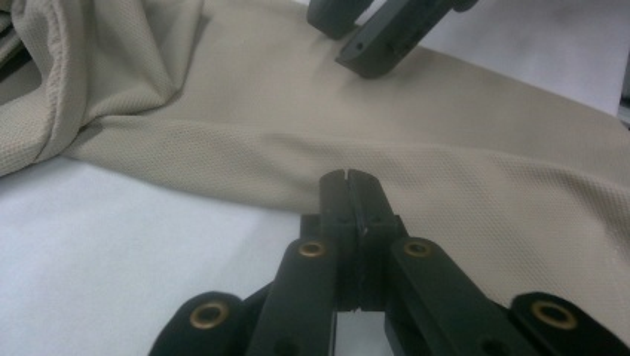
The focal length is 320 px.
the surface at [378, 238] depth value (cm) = 7.5
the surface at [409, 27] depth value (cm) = 12.3
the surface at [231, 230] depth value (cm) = 9.5
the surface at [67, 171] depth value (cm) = 9.9
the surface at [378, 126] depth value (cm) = 12.7
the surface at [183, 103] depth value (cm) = 12.6
